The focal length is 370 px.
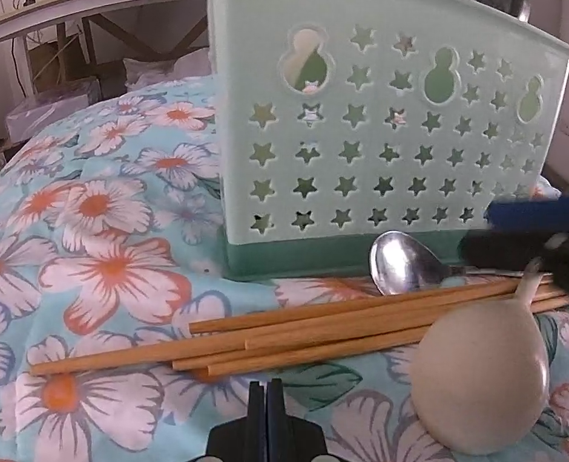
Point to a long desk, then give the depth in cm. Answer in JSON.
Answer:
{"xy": [64, 12], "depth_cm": 68.4}

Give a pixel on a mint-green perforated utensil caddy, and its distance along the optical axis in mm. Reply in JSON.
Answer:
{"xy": [379, 127], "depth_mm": 145}

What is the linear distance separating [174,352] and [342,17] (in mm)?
134

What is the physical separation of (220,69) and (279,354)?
0.338 ft

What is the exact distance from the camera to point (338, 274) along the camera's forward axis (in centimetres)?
17.1

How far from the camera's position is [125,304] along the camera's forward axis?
0.143m

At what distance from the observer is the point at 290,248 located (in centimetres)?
16.7

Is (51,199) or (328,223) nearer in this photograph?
(328,223)

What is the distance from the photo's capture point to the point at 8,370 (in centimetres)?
10.8

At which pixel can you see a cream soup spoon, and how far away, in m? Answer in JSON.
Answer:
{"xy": [479, 387], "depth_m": 0.094}

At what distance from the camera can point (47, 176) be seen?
9.62 inches

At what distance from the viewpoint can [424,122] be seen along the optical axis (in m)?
0.148

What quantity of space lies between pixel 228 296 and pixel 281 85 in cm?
8.6

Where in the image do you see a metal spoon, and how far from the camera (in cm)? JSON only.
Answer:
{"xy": [397, 259], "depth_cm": 16.2}

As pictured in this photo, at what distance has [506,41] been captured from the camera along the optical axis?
0.425ft

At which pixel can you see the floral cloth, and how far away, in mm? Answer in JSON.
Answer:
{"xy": [46, 320], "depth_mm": 131}

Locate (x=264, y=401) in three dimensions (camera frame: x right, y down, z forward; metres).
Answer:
(-0.006, 0.049, 0.099)

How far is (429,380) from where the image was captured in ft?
0.345

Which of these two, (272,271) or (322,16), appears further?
(272,271)

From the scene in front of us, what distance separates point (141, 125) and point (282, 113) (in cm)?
21.3

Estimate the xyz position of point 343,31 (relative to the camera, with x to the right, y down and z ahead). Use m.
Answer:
(0.022, -0.073, 0.120)

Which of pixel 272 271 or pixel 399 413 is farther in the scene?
pixel 272 271
